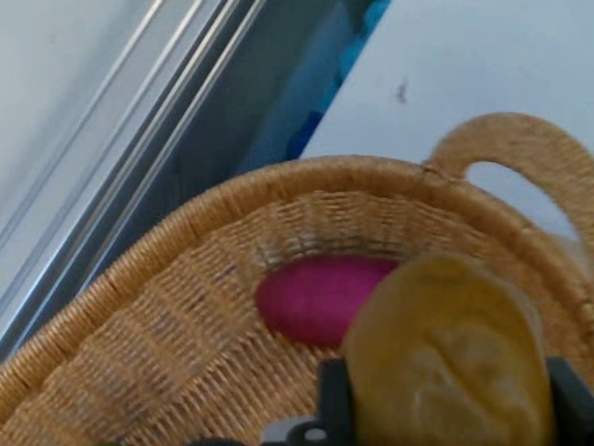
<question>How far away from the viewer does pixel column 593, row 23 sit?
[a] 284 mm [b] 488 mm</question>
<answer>[b]</answer>
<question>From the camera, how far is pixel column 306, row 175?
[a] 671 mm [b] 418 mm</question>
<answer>[b]</answer>
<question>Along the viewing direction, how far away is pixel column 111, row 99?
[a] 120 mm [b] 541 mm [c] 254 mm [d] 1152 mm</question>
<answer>[b]</answer>
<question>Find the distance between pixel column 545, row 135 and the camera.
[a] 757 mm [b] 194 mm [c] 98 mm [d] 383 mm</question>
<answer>[d]</answer>
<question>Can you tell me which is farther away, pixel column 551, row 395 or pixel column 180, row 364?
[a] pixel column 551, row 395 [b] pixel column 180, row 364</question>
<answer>[b]</answer>
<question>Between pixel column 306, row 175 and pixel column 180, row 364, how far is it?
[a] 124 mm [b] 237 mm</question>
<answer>[a]</answer>
